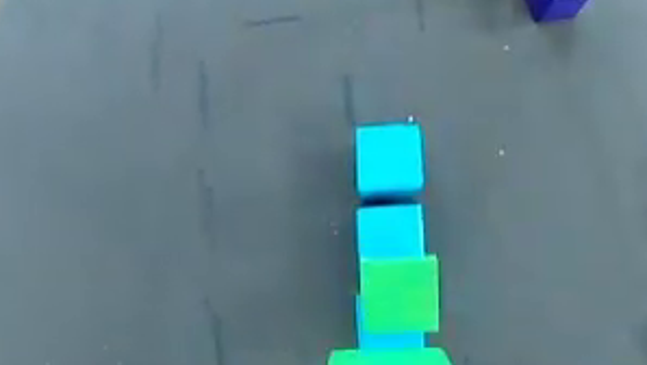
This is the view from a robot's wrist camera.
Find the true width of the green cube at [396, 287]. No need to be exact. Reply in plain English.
Best guess: 3cm.
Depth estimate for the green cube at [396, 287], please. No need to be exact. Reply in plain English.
The camera is 18cm from the green cube at [396, 287].
